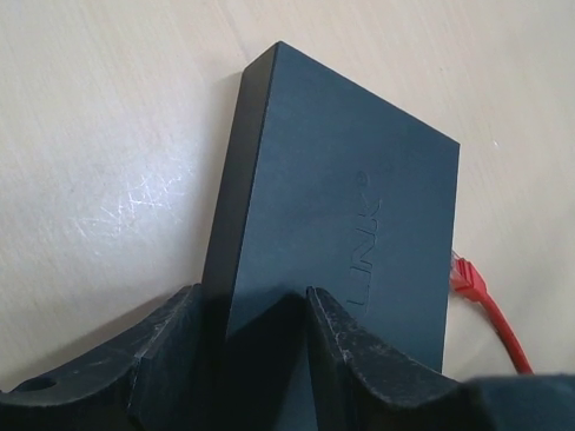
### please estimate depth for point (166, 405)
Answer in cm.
9.4 cm

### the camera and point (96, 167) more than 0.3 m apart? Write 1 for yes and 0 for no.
0

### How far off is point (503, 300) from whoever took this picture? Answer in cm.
25.2 cm

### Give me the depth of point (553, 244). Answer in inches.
11.4 in

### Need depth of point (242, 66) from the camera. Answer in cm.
17.8 cm

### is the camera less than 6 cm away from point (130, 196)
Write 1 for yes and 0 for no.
0

